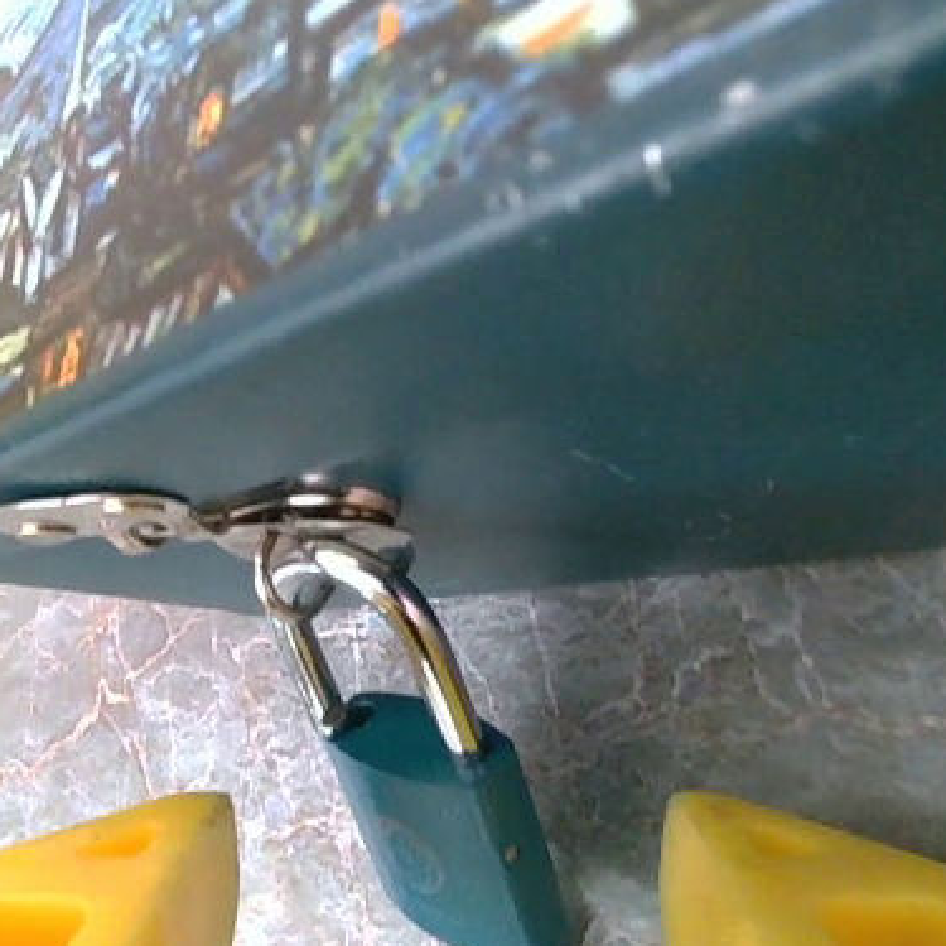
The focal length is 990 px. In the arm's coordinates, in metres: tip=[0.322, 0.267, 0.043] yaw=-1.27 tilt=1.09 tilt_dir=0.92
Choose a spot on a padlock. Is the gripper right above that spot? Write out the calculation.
Padlock: pixel (435, 785)
Where the gripper would land: (475, 839)
Error right in the image ≈ 0.000 m
Error up in the image ≈ 0.005 m
Image right, in the arm's axes = (cos(yaw), sin(yaw)) = (cos(-1.27), sin(-1.27)) = (0.296, -0.955)
Image up, in the arm's axes = (-sin(yaw), cos(yaw)) = (0.955, 0.296)
Move = error right × image right + error up × image up = 0.000 × (0.296, -0.955) + 0.005 × (0.955, 0.296) = (0.005, 0.001) m
Goal = tip + move = (0.322, 0.267) + (0.005, 0.001) = (0.327, 0.268) m
Distance to move = √(0.005² + 0.001²) = 0.005 m
Lined up (within 0.02 m)? 0.005 < 0.02, so yes
